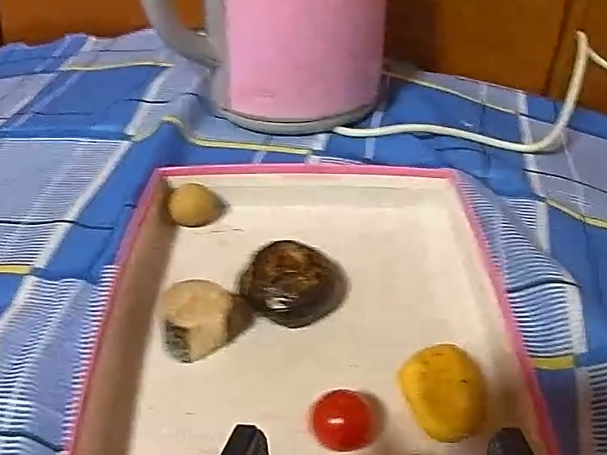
### Which is physically smaller: the dark brown fruit at (x=291, y=283), or the red tomato at (x=342, y=419)?
red tomato

### Considering only the image's vertical axis, to reach the small tan ball, which way does the yellow fruit at (x=444, y=392) need to move?
up

### Looking from the red tomato at (x=342, y=419) in the image, is the small tan ball up or down?
up

### Locate the small tan ball first; is the red tomato at (x=342, y=419) on its left or right side in the image?
right

### Quick check: is the yellow fruit at (x=444, y=392) too wide for fingers that open to 2 cm? Reply YES or NO.
YES

### Given that the yellow fruit at (x=444, y=392) won't move, must the small tan ball go left or right to reach it?
right

